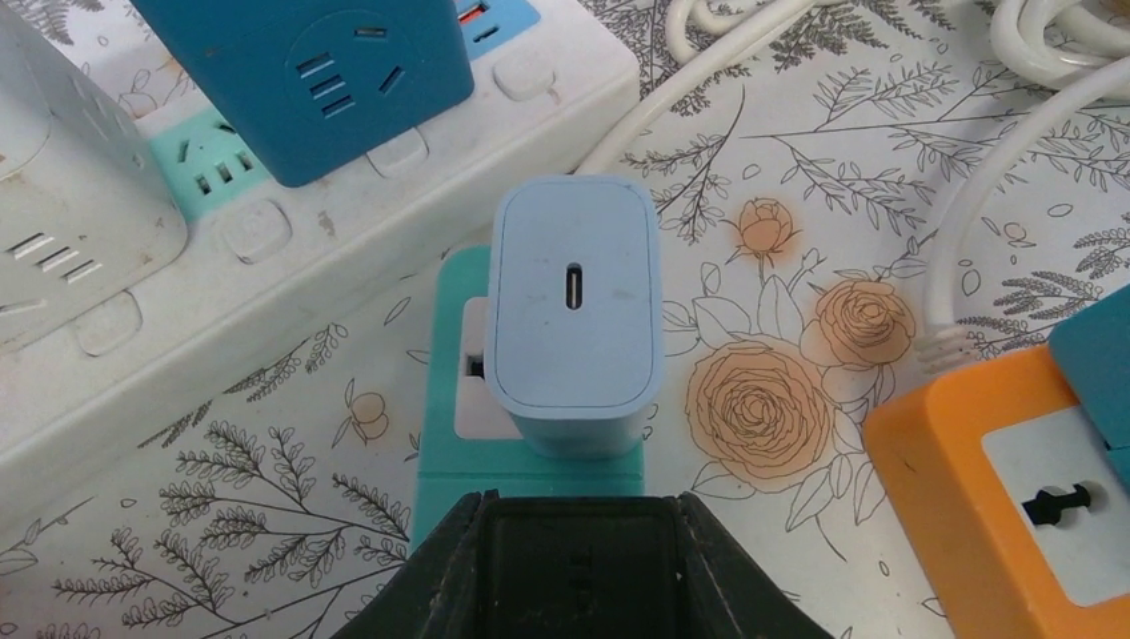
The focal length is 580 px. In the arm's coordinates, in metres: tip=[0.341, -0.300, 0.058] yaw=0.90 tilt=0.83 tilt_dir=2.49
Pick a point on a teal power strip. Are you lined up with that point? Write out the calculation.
Teal power strip: at (464, 465)
Spot straight below the gripper: (578, 526)
Offset right in the image ≈ -0.025 m
Offset up in the image ≈ 0.014 m
Image right, in the arm's axes = (cos(yaw), sin(yaw)) = (cos(0.90), sin(0.90)) = (0.622, 0.783)
Image up, in the arm's axes = (-sin(yaw), cos(yaw)) = (-0.783, 0.622)
Move = offset right × image right + offset up × image up = -0.025 × (0.622, 0.783) + 0.014 × (-0.783, 0.622) = (-0.027, -0.011) m
Goal = tip + move = (0.341, -0.300) + (-0.027, -0.011) = (0.314, -0.311) m
Length of the move = √((-0.027)² + (-0.011)²) = 0.029 m
Lined up (within 0.02 m)? 0.029 ≥ 0.02, so no
